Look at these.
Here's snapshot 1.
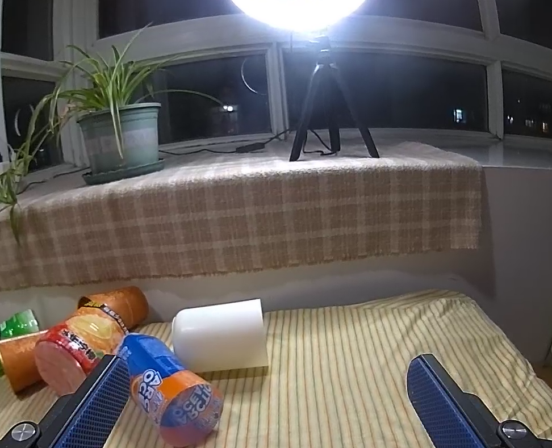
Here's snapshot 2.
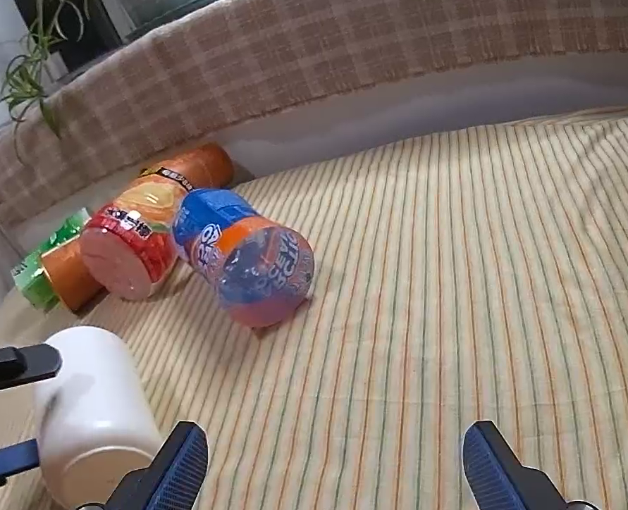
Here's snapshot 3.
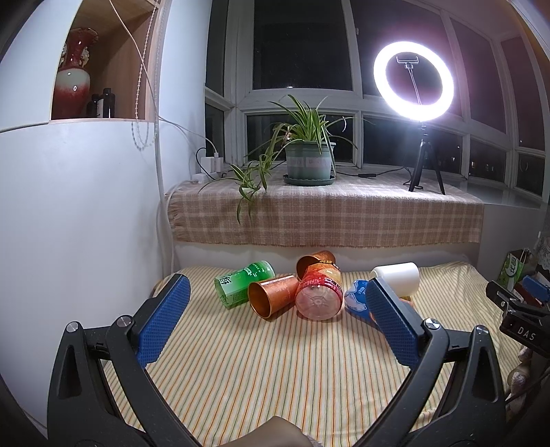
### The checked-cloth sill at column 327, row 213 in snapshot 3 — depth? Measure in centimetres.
47.8 cm

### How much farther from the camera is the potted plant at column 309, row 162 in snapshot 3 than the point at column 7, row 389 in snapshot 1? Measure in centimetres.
23.3 cm

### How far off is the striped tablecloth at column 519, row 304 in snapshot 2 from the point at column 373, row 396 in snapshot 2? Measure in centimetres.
9.5 cm

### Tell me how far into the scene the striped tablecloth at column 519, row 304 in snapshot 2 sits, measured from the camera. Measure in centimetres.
21.8 cm

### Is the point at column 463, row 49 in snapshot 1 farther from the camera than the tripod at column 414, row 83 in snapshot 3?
Yes

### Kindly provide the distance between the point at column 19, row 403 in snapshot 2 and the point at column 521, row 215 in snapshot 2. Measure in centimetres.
44.9 cm

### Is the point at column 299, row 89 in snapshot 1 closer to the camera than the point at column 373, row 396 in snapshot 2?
No

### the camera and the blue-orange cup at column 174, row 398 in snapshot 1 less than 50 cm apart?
Yes

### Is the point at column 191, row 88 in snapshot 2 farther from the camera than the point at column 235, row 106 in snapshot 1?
No

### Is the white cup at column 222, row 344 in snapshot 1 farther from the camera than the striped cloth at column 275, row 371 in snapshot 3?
Yes

